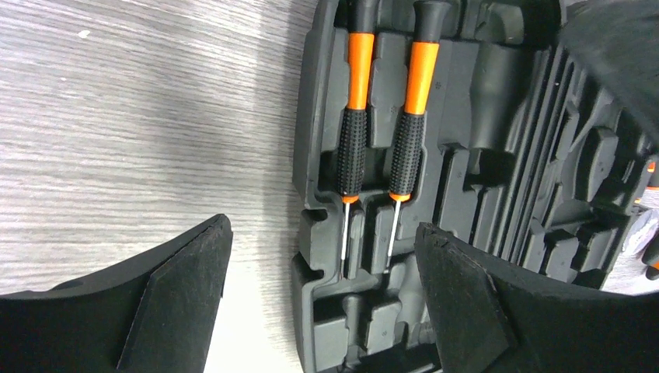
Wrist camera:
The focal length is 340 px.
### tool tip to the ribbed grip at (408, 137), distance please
6.1 cm

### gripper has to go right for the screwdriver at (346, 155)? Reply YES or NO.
YES

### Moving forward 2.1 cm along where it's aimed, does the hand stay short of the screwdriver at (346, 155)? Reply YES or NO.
YES

